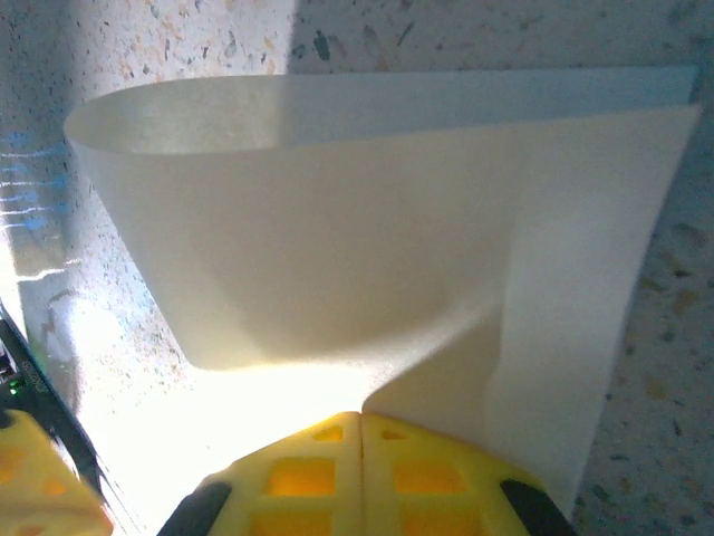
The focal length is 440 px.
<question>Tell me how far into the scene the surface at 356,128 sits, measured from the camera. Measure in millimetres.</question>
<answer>68 mm</answer>
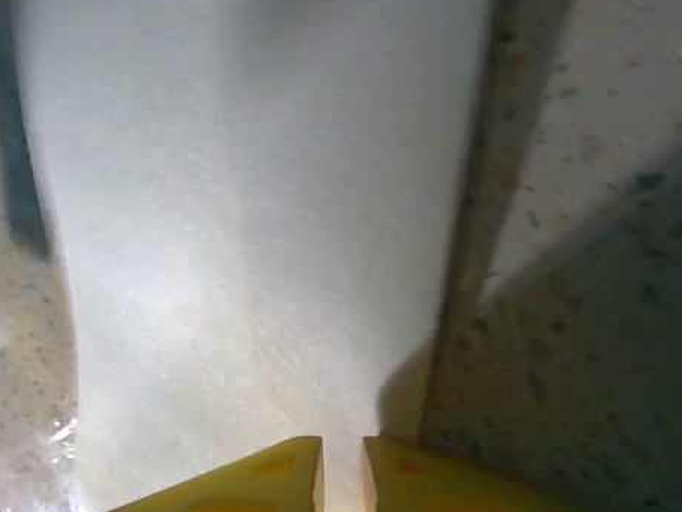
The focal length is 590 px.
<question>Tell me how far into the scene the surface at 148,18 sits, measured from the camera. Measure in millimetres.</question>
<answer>99 mm</answer>
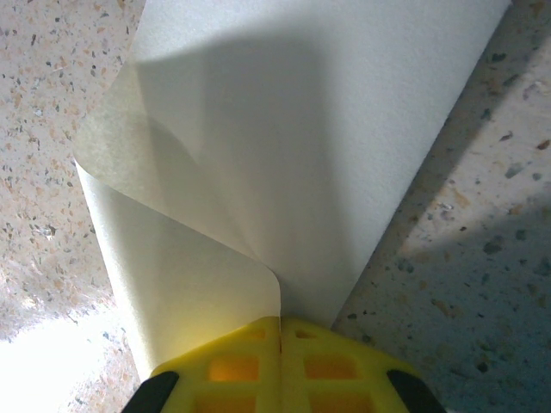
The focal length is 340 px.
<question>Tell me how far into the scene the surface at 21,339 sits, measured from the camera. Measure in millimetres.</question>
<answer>148 mm</answer>
